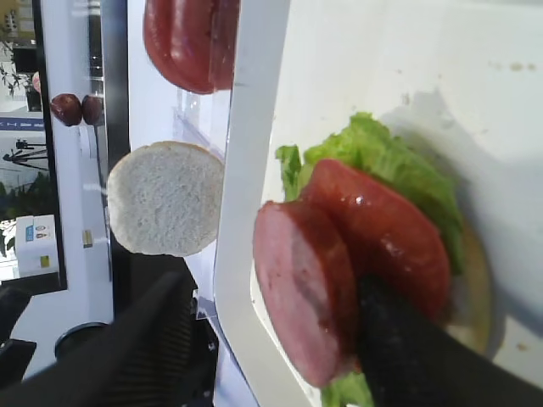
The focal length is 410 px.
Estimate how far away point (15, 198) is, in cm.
324.7
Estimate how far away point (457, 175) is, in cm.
13.5
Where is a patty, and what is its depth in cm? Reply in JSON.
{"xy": [305, 292], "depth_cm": 12.1}
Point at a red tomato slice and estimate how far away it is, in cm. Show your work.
Pixel: (386, 229)
Edges: (306, 187), (449, 278)
Span in pixels = sqrt((449 - 306)^2 + (278 - 187)^2) = 169 px
Actual span: about 5.3 cm
Distance = focal length * actual span / span in pixels = 410 * 5.3 / 169 = 12.9 cm
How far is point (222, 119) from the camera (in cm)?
30.9
